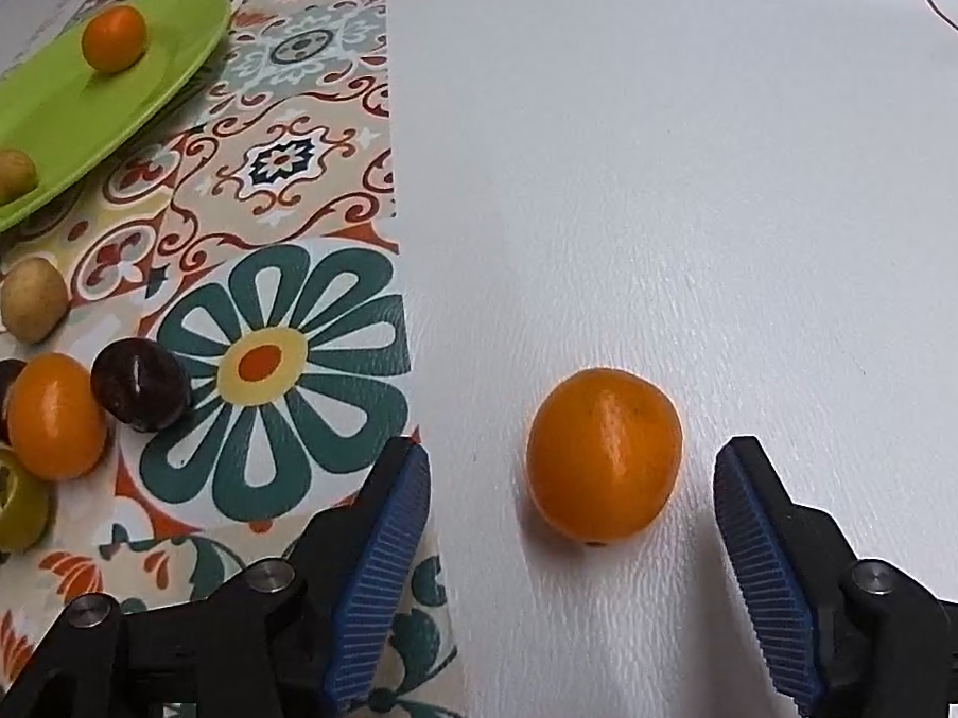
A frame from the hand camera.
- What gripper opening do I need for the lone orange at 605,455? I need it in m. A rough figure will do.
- Approximately 0.03 meters.
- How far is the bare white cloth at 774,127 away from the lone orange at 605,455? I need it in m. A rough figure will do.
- About 0.14 meters apart.
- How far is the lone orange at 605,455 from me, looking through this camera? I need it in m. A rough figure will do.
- The camera is 0.12 meters from the lone orange at 605,455.
